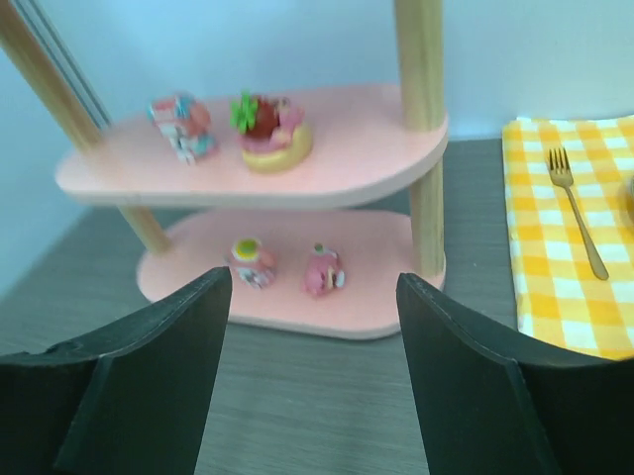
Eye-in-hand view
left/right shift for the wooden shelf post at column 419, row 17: Right by 7 centimeters.
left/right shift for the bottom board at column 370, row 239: Right by 6 centimeters.
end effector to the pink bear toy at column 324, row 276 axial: 15 centimeters.
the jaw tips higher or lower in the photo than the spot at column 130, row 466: Higher.
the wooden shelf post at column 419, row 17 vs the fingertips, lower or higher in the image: Higher.
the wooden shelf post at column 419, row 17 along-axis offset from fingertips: 19 centimeters.
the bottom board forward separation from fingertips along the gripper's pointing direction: 21 centimeters.
